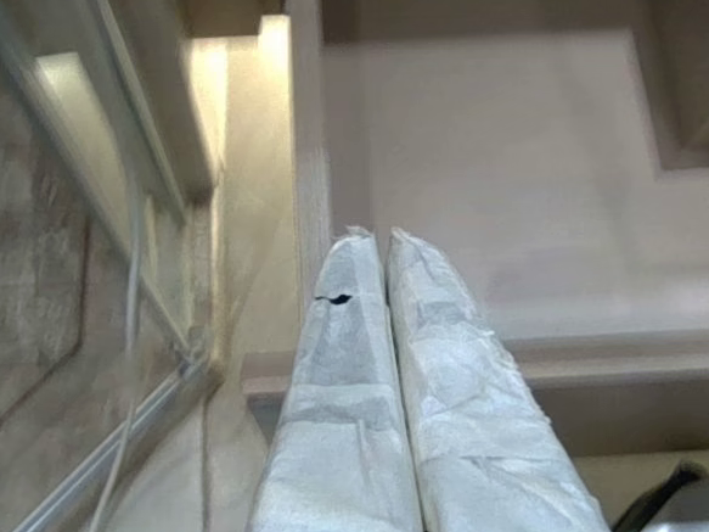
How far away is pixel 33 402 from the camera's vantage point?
684 millimetres

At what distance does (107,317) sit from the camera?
2.368ft

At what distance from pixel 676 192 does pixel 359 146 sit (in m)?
0.22

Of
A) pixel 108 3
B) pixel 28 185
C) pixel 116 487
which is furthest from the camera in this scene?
pixel 28 185

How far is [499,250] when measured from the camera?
520 mm

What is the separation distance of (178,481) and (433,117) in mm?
381

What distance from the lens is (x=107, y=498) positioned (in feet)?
2.11

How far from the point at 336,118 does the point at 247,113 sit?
29.5 centimetres

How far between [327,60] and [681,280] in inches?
11.14

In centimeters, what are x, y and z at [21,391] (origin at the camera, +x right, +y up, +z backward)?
(-30.2, -11.3, -68.7)

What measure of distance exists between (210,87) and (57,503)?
0.39 m

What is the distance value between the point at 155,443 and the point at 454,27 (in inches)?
16.77

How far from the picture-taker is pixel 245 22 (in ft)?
2.04

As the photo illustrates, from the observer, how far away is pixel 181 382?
2.229 feet

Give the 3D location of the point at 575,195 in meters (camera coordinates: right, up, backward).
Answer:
(0.147, 0.047, -0.537)

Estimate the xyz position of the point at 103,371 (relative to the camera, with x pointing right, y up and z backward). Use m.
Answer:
(-0.230, -0.097, -0.701)

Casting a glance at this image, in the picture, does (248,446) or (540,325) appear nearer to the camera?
(540,325)

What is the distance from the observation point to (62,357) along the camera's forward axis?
703mm

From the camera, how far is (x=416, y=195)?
1.742 feet

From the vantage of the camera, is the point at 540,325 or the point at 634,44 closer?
the point at 540,325

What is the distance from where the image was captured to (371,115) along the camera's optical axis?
552mm

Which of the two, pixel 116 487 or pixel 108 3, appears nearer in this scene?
pixel 108 3

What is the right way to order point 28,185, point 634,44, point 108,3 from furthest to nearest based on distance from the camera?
point 28,185
point 634,44
point 108,3
